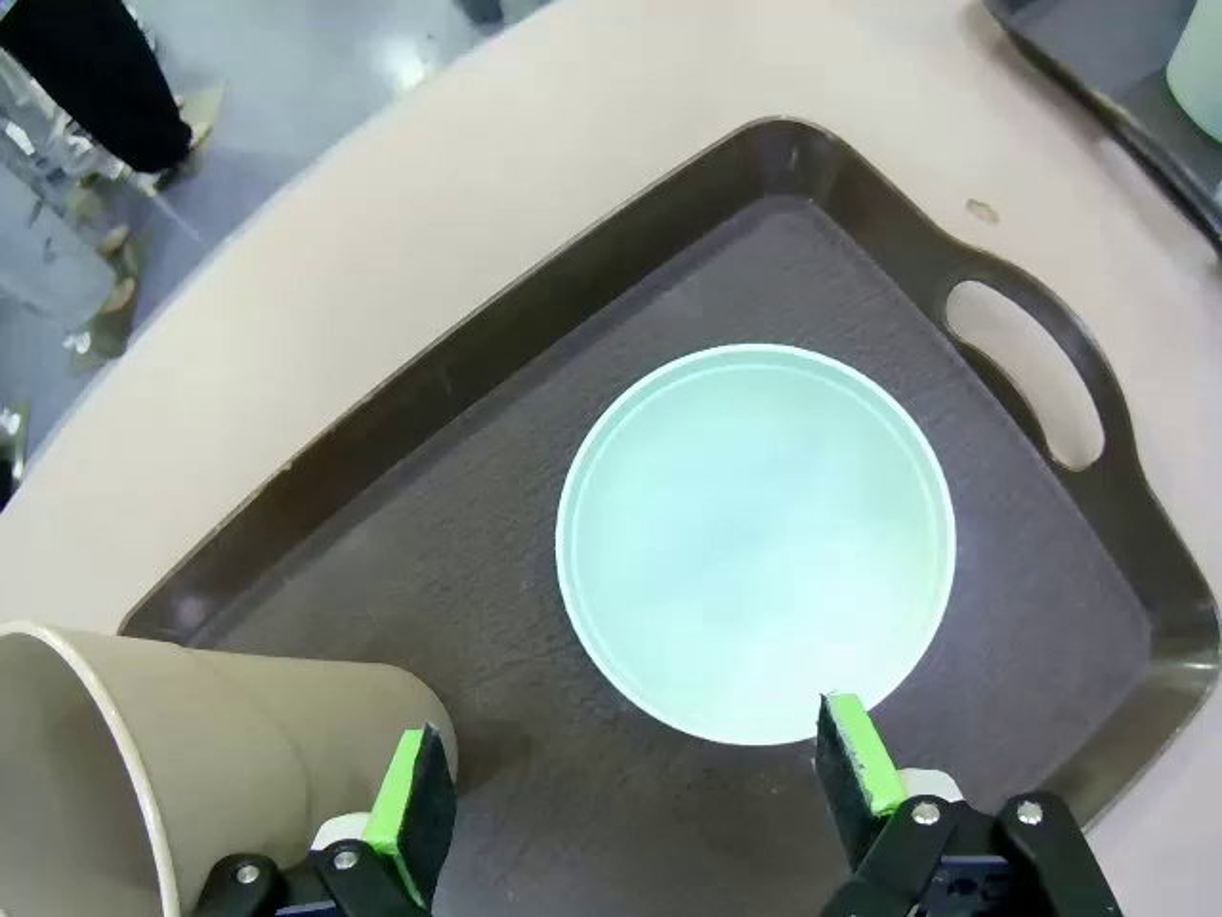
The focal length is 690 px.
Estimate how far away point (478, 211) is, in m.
0.294
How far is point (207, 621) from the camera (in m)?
0.271
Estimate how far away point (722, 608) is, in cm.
21.6
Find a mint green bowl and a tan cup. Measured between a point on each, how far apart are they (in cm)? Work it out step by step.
Mint green bowl: pixel (757, 520), depth ≈ 22.1 cm
Tan cup: pixel (155, 759), depth ≈ 9.5 cm
Difference across the image ≈ 13.1 cm
Depth difference = 22.1 - 9.5 = 12.6 cm
Straight-line distance = √(difference across the image² + depth difference²) = √(13.1² + 12.6²) = 18.2 cm
